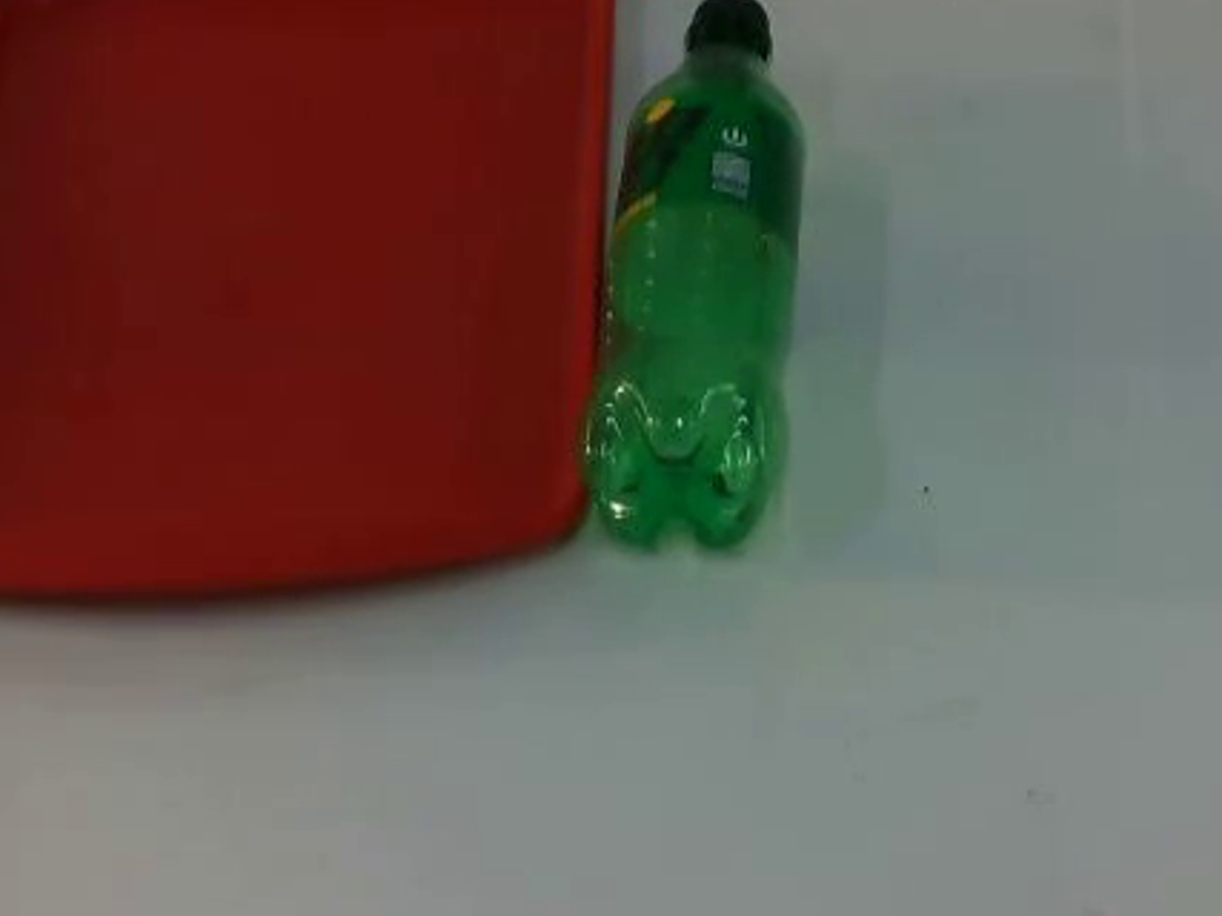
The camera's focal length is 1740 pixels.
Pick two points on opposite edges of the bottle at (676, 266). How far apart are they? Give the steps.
Real span ≈ 5.6 cm
Endpoints: (610, 263), (793, 274)
Span in pixels = √((793 − 610)² + (274 − 263)²) = 183 px
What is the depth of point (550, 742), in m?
0.474
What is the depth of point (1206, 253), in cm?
59.0
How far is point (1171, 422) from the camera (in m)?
0.540
